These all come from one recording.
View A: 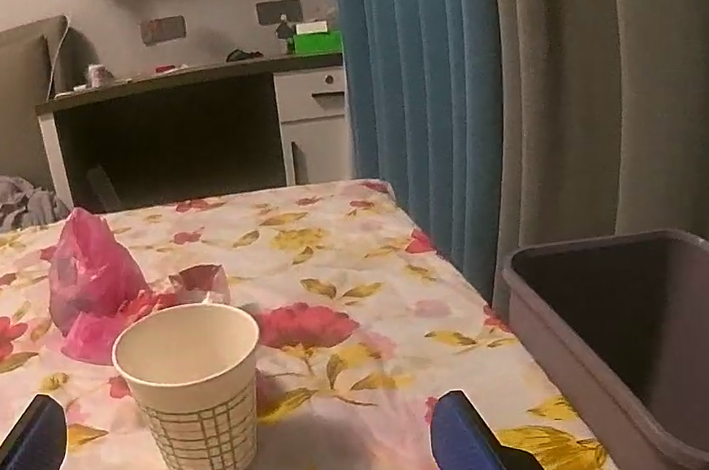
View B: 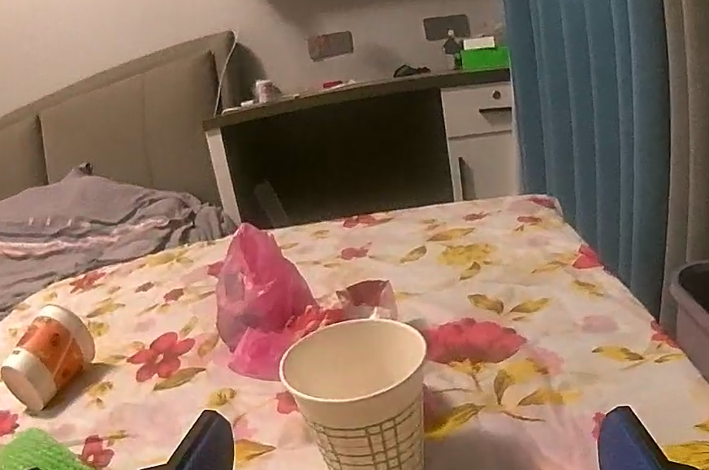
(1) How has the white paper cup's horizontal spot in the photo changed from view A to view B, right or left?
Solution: Right.
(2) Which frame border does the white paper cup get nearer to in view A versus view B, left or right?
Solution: Left.
